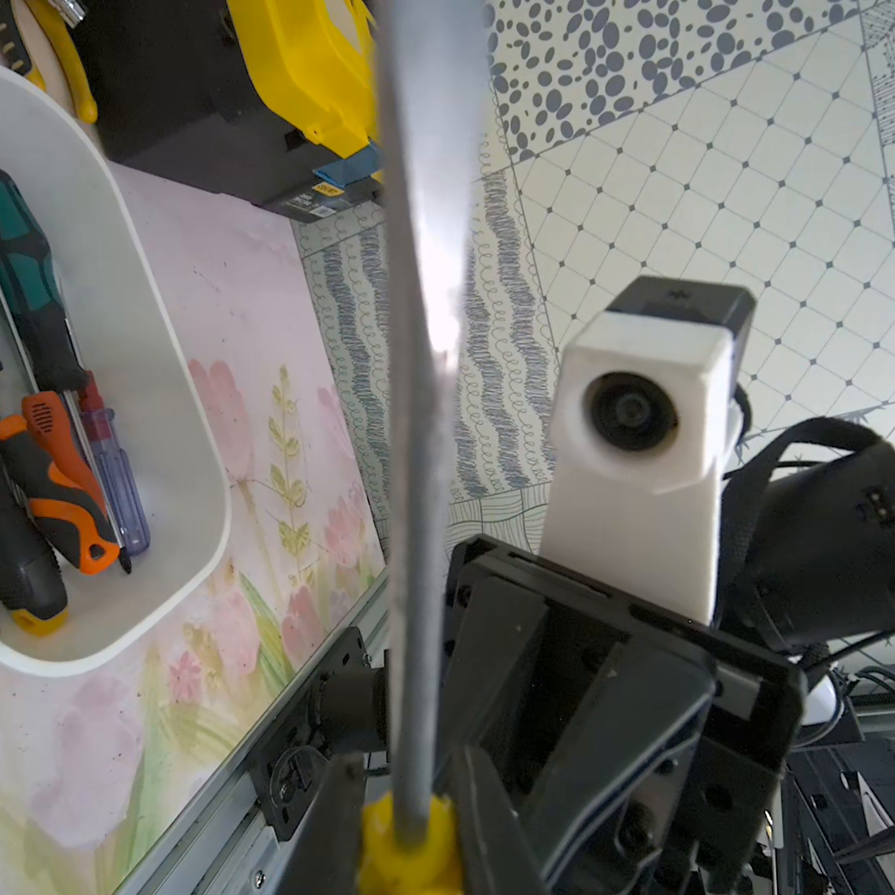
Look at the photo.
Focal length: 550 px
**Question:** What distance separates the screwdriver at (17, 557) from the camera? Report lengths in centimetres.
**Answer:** Around 25.2 cm

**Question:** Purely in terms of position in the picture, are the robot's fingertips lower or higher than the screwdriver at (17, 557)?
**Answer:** Lower

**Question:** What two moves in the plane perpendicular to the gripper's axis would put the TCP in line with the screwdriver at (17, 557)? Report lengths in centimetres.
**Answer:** 17.9 cm left, then 5.8 cm down

